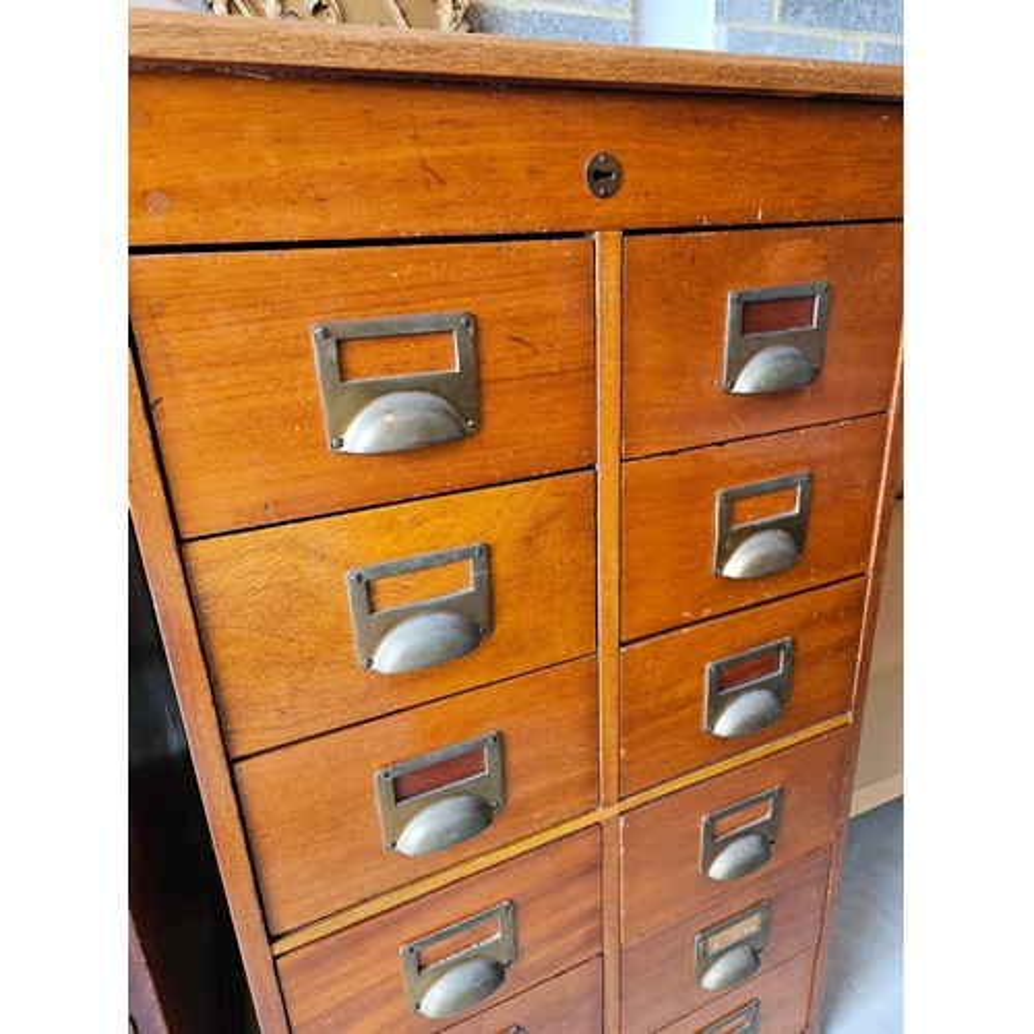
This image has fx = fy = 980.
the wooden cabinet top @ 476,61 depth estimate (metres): 0.79
